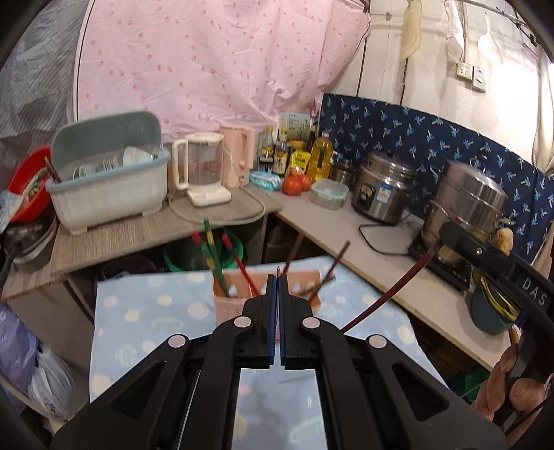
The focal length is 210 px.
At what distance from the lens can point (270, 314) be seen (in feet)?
0.29

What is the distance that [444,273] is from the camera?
0.54 metres

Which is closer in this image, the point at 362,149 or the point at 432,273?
the point at 432,273

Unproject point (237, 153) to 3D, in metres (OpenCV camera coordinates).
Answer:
(-0.154, -0.269, 0.770)

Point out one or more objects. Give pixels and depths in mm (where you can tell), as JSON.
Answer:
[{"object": "pink kettle", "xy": [239, 152], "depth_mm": 770}, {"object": "pink utensil holder", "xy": [233, 301], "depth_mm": 293}, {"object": "chopstick", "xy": [387, 294]}, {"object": "rice cooker", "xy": [384, 190], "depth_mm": 751}, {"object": "blender jug", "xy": [203, 173], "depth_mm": 685}, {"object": "steel pot", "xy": [463, 204]}]

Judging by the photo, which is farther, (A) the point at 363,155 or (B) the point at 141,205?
(A) the point at 363,155

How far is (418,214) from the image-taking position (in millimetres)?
944

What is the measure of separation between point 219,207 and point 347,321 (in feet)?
1.70

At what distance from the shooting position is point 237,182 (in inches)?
33.17

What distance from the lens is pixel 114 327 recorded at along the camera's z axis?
1.033 ft

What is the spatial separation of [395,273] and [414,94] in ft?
3.11

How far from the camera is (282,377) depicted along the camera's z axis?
317mm

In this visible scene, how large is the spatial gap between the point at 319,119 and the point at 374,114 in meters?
0.39

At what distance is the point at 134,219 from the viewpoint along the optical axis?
553 millimetres

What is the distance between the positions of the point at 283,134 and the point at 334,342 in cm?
115.4

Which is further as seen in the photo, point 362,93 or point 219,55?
point 362,93

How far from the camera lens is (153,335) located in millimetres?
333

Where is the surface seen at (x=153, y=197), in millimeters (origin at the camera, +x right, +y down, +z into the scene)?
(-370, -81, 559)
